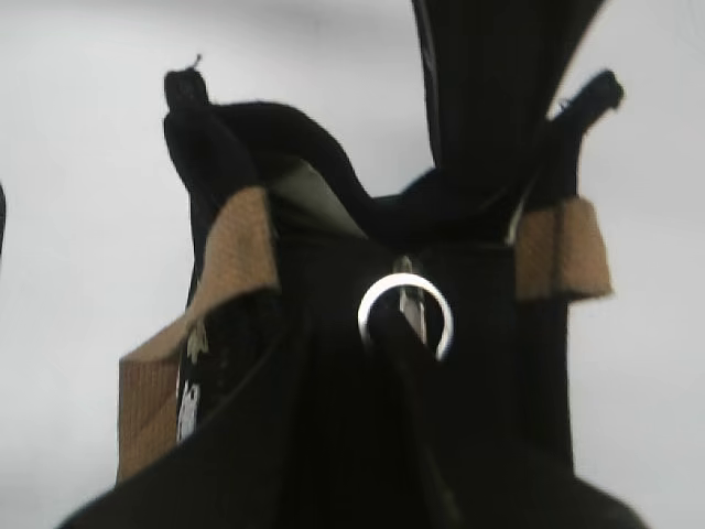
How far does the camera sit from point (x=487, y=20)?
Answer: 11.0 cm
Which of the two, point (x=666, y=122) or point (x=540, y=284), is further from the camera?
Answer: point (x=666, y=122)
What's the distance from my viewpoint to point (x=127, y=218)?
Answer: 31.8 cm
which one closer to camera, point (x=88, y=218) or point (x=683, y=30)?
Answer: point (x=88, y=218)
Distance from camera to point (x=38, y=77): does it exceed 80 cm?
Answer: no
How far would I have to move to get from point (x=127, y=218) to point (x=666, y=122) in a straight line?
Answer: 40.2 cm
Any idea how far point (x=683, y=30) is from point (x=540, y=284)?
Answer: 43.8 cm
